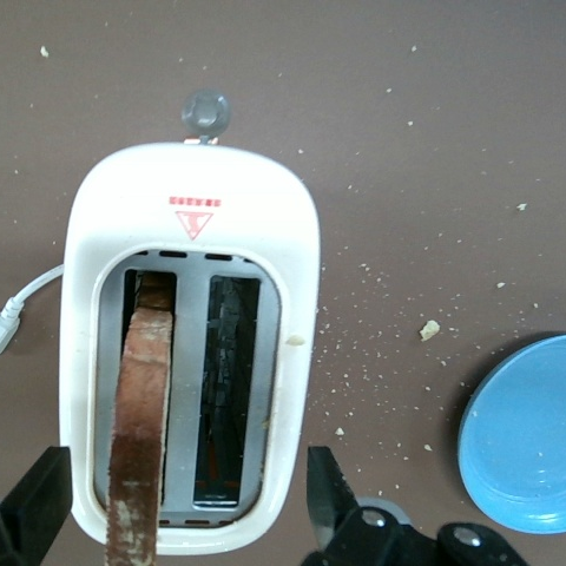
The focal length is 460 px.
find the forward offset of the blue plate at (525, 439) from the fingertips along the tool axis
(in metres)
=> ~0.26 metres
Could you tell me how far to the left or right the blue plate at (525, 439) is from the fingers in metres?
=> right: 0.30 metres
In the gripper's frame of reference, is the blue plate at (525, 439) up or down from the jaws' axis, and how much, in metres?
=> down: 0.10 metres
